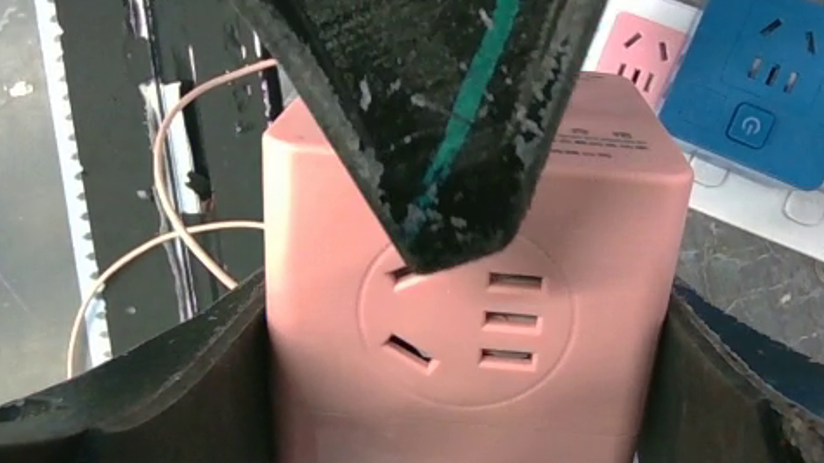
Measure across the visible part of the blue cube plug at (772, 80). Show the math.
Physical size ≈ 5.9 cm
Edge pixels: (736, 165), (807, 0)
Size in pixels = √((807 - 736)² + (165 - 0)²) = 180 px
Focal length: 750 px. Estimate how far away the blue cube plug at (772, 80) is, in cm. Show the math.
Depth = focal length × physical size / size in pixels = 750 × 5.9 / 180 = 24.6 cm
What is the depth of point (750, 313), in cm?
34.1
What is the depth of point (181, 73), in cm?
39.2
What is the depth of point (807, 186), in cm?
24.9
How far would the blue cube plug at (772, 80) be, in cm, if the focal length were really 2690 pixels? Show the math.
Depth = focal length × physical size / size in pixels = 2690 × 5.9 / 180 = 88.2 cm
